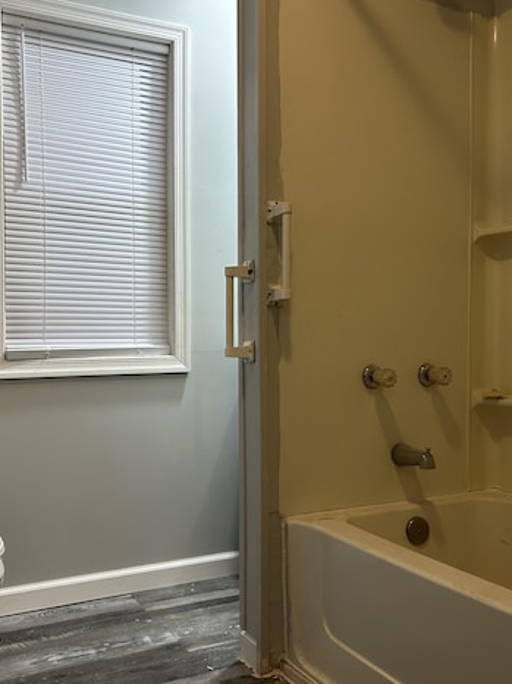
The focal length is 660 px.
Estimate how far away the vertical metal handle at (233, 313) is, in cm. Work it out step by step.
Endpoints: (247, 260), (246, 363)
True size ≈ 31.1 cm
Apparent size = sqrt((247 - 246)^2 + (363 - 260)^2) = 103 px
Depth = focal length * true size / apparent size = 660 * 31.1 / 103 = 199.3 cm
